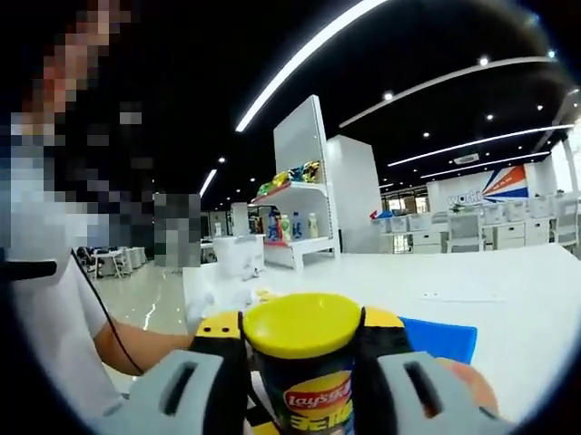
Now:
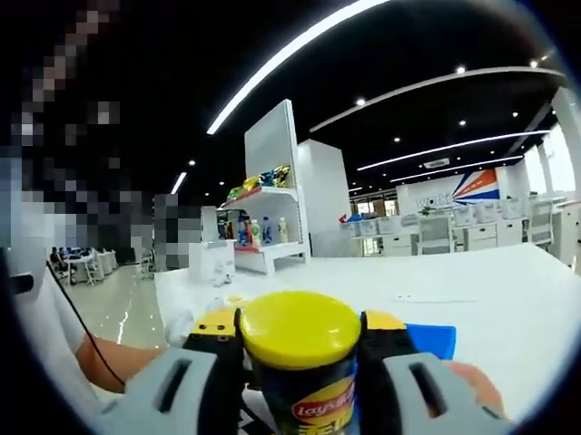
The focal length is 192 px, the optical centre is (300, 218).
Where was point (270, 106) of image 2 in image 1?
[296, 103]
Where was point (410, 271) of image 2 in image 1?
[438, 269]
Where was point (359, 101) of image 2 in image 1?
[386, 96]
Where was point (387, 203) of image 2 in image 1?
[418, 200]
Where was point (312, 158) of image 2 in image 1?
[343, 153]
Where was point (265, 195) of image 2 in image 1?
[295, 190]
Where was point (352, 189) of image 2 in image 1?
[383, 186]
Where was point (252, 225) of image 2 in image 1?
[282, 220]
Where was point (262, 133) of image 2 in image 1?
[291, 129]
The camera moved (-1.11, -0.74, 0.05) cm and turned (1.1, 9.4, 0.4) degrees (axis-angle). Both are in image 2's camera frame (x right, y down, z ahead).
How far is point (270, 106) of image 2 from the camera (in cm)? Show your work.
Same point in image 1: (296, 103)
Lens distortion: too large to triangulate
Estimated depth ~ 257.7 cm
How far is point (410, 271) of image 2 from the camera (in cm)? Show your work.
Same point in image 1: (438, 269)
Lens distortion: too large to triangulate
Estimated depth ~ 73.1 cm
